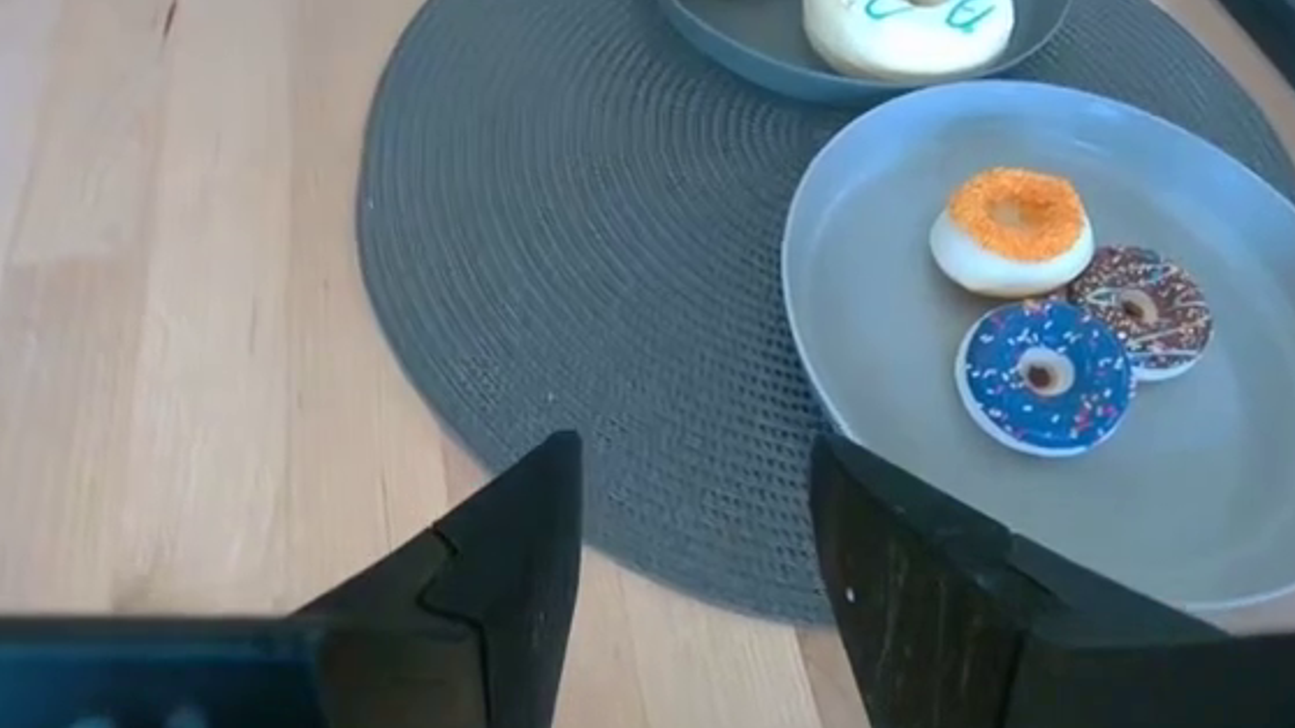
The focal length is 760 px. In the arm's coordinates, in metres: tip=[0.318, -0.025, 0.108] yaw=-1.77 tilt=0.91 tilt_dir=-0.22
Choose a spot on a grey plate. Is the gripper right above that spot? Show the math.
Grey plate: pixel (1210, 508)
Going straight down, the gripper lands at: (652, 646)
Gap right in the picture ≈ 0.168 m
Gap up in the picture ≈ 0.040 m
Picture right, in the arm's axes = (cos(yaw), sin(yaw)) = (cos(-1.77), sin(-1.77)) = (-0.198, -0.980)
Picture up, in the arm's axes = (-sin(yaw), cos(yaw)) = (0.980, -0.198)
Move = gap right · picture right + gap up · picture up = 0.168 · (-0.198, -0.980) + 0.040 · (0.980, -0.198) = (0.006, -0.173) m
Goal = tip + move = (0.318, -0.025) + (0.006, -0.173) = (0.324, -0.198) m
Distance to move = √(0.006² + (-0.173)²) = 0.173 m
Lined up (within 0.02 m)? 0.173 ≥ 0.02, so no
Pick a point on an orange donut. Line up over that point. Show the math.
Orange donut: pixel (1018, 207)
Going straight down, the gripper lands at: (652, 646)
Gap right in the picture ≈ 0.120 m
Gap up in the picture ≈ 0.133 m
Picture right, in the arm's axes = (cos(yaw), sin(yaw)) = (cos(-1.77), sin(-1.77)) = (-0.198, -0.980)
Picture up, in the arm's axes = (-sin(yaw), cos(yaw)) = (0.980, -0.198)
Move = gap right · picture right + gap up · picture up = 0.120 · (-0.198, -0.980) + 0.133 · (0.980, -0.198) = (0.107, -0.144) m
Goal = tip + move = (0.318, -0.025) + (0.107, -0.144) = (0.425, -0.169) m
Distance to move = √(0.107² + (-0.144)²) = 0.179 m
Lined up to begin with (within 0.02 m)? 0.179 ≥ 0.02, so no
